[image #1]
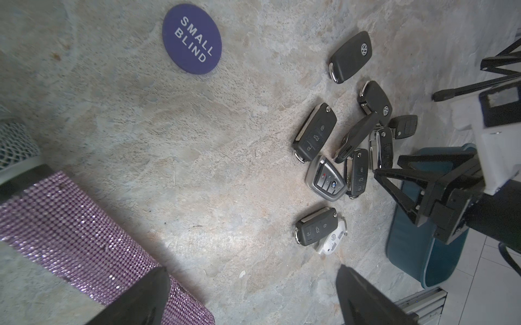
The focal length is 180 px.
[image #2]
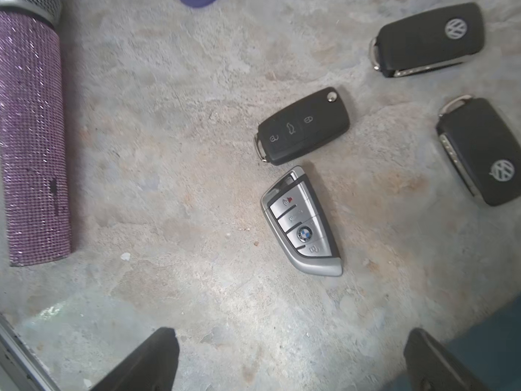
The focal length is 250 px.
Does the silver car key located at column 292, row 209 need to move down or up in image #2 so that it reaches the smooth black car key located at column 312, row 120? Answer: up
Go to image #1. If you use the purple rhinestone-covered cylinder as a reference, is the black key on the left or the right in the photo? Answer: right
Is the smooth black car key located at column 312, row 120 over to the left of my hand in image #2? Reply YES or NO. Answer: NO
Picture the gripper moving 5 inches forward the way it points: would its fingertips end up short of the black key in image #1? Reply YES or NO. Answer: YES
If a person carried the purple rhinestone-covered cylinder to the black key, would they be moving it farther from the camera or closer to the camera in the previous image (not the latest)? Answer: farther
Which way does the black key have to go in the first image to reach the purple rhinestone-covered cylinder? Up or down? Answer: down
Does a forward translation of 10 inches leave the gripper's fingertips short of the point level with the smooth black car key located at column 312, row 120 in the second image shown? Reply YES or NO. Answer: NO
